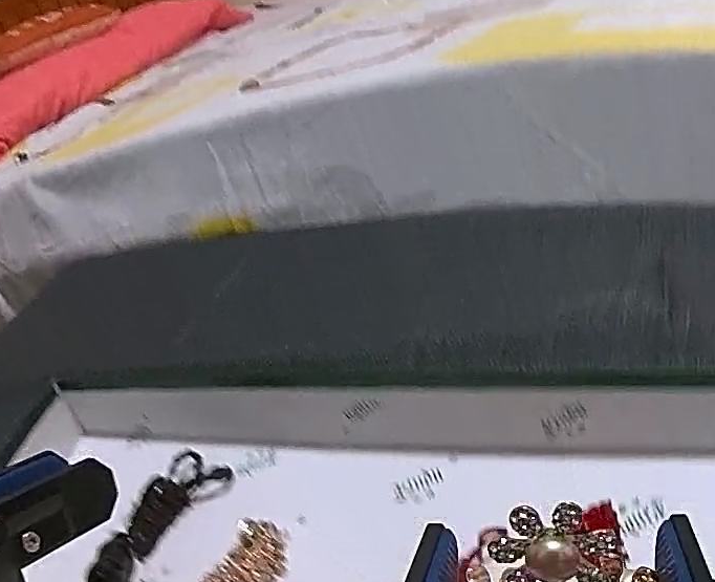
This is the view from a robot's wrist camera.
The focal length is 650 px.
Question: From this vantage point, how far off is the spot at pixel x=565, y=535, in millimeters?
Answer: 123

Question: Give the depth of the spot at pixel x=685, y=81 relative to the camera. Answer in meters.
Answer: 0.343

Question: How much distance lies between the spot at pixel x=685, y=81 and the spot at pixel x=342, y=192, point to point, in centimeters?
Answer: 25.6

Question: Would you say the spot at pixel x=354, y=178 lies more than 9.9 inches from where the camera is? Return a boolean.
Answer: True

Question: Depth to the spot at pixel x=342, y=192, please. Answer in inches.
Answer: 19.2

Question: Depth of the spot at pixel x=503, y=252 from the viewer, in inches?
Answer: 14.3

